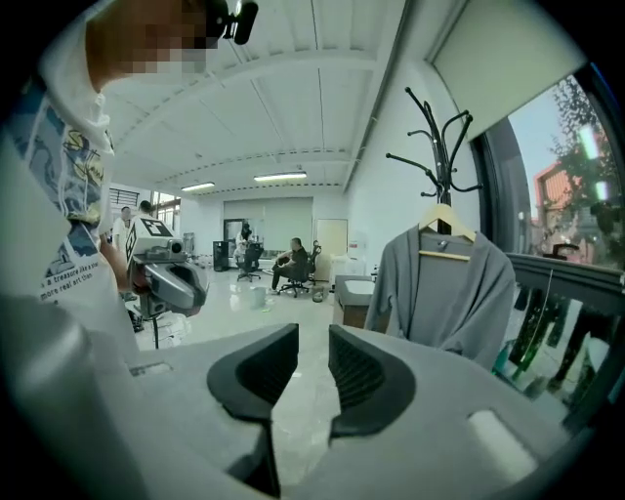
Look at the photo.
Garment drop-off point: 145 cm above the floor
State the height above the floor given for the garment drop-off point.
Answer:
The garment drop-off point is 145 cm above the floor.
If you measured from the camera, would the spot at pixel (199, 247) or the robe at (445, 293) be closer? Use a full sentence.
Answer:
In the depth comparison of the spot at pixel (199, 247) and the robe at (445, 293), the closer one is the robe at (445, 293).
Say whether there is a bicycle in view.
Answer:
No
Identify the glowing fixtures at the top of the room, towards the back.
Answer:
They are ceiling lights.
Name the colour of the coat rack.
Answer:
Black
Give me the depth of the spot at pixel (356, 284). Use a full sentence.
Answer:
The estimated depth of the spot at pixel (356, 284) from the camera is 1.33 m.
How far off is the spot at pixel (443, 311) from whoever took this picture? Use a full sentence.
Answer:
The depth of the spot at pixel (443, 311) is 0.32 m.
